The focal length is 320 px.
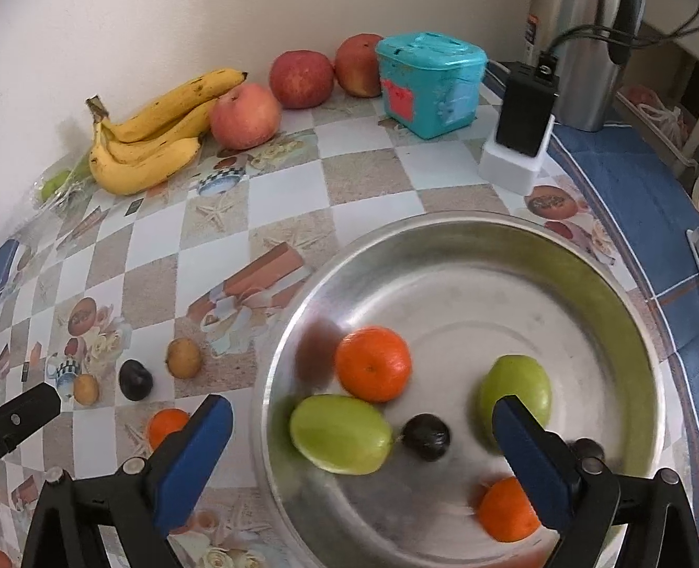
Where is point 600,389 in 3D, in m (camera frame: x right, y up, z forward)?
(0.155, -0.062, 0.145)

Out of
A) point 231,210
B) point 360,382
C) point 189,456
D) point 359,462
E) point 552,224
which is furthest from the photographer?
point 231,210

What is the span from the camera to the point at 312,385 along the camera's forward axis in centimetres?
16.9

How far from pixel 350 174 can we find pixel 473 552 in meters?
0.279

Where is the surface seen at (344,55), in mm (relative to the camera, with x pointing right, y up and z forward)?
(-8, 250, 285)

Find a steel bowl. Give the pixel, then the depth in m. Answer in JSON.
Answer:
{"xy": [597, 283], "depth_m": 0.154}

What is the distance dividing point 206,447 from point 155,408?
142 mm

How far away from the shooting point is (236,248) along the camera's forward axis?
0.234 metres

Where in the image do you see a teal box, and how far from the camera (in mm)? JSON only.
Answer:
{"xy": [430, 84], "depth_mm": 216}

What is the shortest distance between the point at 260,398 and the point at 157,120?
34.0 cm

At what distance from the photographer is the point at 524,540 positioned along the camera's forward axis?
0.375ft

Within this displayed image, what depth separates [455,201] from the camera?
229 millimetres

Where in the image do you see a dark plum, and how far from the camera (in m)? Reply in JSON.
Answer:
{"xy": [426, 436], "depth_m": 0.137}

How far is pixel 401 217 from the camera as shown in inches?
8.90

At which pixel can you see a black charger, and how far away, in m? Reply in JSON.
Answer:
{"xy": [524, 121], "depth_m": 0.184}

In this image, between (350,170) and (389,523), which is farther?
(350,170)

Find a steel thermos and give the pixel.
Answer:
(582,37)

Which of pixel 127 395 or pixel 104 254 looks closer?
pixel 127 395

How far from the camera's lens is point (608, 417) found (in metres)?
0.135

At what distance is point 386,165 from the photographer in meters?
0.256

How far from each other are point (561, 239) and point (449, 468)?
0.151 meters

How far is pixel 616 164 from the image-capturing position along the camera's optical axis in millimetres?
238
